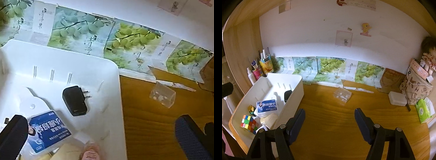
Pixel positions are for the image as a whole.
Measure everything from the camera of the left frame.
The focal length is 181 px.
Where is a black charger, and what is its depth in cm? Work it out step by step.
Pixel: (74, 101)
Edge pixels: (70, 86), (85, 114)
Apparent span = √((85 - 70)² + (114 - 86)²) = 32 px
True span ≈ 6.2 cm
Depth = focal length × true span / apparent span = 181 × 6.2 / 32 = 35.1 cm
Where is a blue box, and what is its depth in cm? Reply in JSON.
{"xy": [47, 132], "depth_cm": 24.6}
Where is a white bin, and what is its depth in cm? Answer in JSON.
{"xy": [67, 54], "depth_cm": 33.6}
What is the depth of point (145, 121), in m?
0.374
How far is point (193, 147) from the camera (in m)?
0.080
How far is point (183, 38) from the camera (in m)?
0.495
